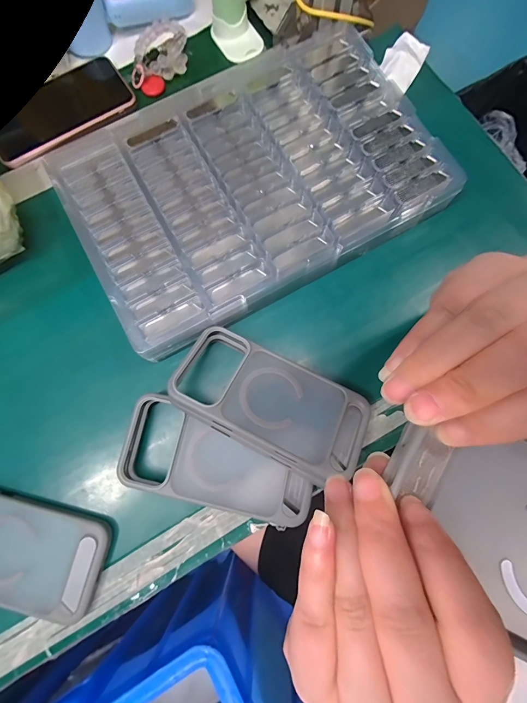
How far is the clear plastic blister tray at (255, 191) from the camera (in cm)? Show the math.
Opposite edges: (90, 263), (412, 103)
Physical size ≈ 34.5 cm
Size in pixels = √((412 − 90)² + (263 − 103)²) = 360 px
Focal length ≈ 320 px
Depth = focal length × physical size ÷ size in pixels = 320 × 34.5 ÷ 360 = 30.7 cm
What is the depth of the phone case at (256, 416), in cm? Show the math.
Opposite edges: (186, 357), (360, 454)
Physical size ≈ 17.0 cm
Size in pixels = √((360 − 186)² + (454 − 357)²) = 199 px
Depth = focal length × physical size ÷ size in pixels = 320 × 17.0 ÷ 199 = 27.3 cm
